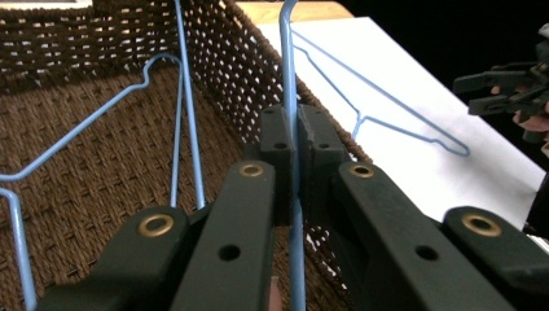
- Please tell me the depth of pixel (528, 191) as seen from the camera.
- 48.5 cm
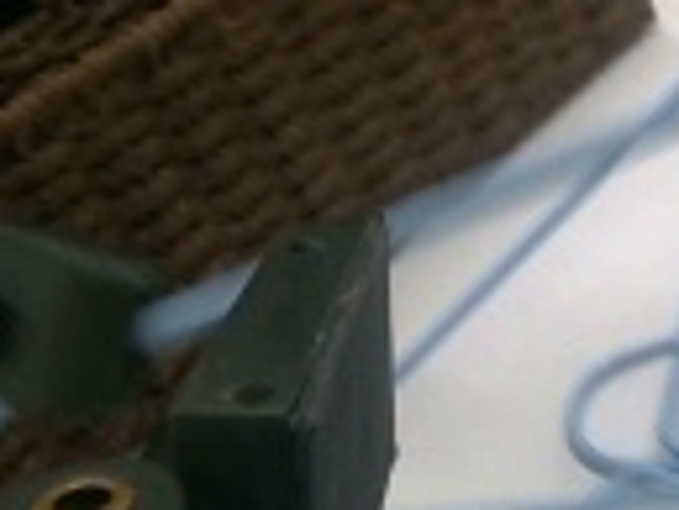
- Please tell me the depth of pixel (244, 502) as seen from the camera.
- 7.7 cm
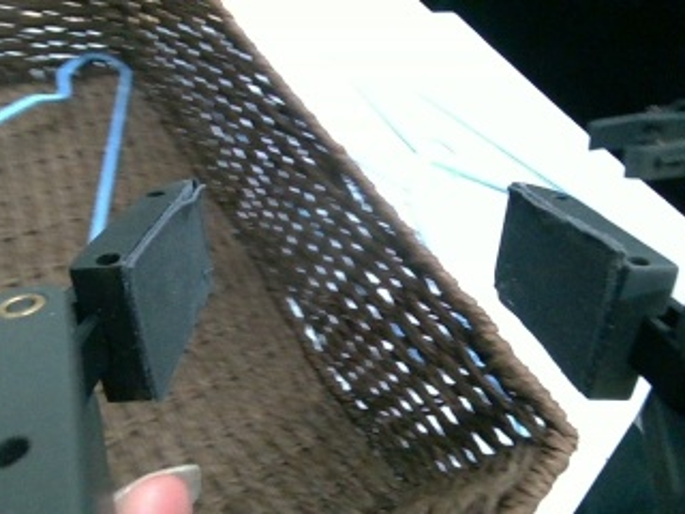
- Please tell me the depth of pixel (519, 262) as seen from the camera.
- 11.0 cm
